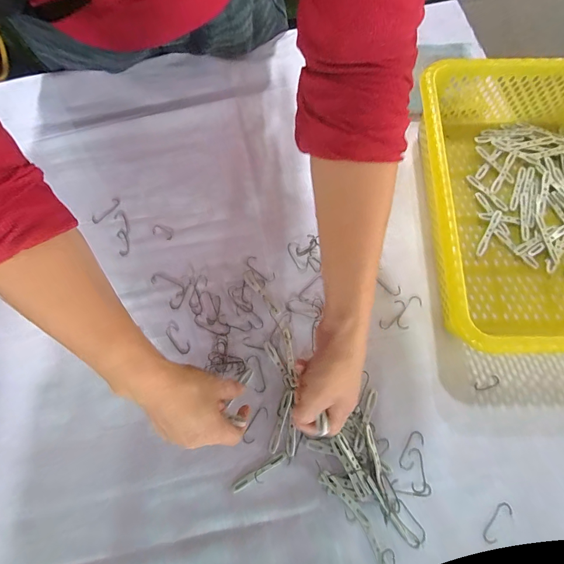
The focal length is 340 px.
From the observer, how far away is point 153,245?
453 millimetres

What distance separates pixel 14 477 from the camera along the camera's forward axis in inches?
15.03

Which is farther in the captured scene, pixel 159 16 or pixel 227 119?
pixel 227 119

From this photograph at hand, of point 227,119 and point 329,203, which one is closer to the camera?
point 329,203

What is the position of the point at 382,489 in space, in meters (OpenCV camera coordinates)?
(0.107, 0.222, 0.360)

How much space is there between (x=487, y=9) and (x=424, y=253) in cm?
52.0

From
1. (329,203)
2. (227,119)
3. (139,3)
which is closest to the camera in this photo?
(329,203)

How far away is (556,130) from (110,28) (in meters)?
0.594

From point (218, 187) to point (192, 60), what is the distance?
0.222 metres

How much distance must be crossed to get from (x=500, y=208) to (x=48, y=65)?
2.322 ft

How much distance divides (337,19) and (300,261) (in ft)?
0.878

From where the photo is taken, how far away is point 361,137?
0.237 metres

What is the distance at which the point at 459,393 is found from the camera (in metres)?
0.394

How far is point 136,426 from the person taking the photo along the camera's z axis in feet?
1.295

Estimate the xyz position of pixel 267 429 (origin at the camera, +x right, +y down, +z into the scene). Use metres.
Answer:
(-0.017, 0.168, 0.384)

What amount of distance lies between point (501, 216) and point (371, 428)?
319 mm

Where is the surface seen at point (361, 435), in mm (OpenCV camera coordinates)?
(88, 171, 374)

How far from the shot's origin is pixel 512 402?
0.391 m

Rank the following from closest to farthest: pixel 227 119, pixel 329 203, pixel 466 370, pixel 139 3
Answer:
pixel 329 203 < pixel 139 3 < pixel 466 370 < pixel 227 119

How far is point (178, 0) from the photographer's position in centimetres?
34.8

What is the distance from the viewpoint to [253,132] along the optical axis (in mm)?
496

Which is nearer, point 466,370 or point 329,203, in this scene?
point 329,203

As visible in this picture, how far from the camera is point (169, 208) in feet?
1.535
